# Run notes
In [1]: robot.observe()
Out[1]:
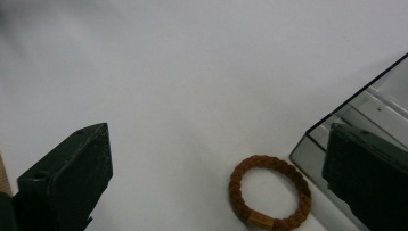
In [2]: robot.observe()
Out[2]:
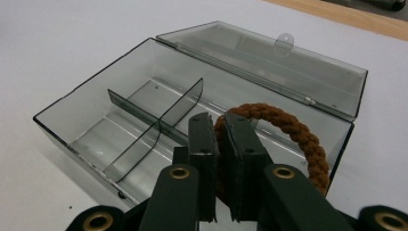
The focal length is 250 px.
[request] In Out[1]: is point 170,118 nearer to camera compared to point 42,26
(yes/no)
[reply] yes
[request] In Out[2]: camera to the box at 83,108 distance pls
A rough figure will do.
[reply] 20 cm
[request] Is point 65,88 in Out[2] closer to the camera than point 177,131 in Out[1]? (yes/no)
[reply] no
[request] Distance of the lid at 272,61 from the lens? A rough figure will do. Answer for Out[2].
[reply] 27 cm
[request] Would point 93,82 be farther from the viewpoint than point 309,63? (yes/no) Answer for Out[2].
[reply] no
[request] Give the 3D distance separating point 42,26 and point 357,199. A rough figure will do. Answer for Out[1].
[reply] 32 cm
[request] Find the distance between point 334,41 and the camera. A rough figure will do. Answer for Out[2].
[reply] 30 cm
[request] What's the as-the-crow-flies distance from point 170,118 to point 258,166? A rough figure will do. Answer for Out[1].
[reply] 8 cm
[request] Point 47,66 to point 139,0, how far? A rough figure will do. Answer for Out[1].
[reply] 13 cm
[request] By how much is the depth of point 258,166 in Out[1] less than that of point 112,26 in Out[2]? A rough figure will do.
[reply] 15 cm
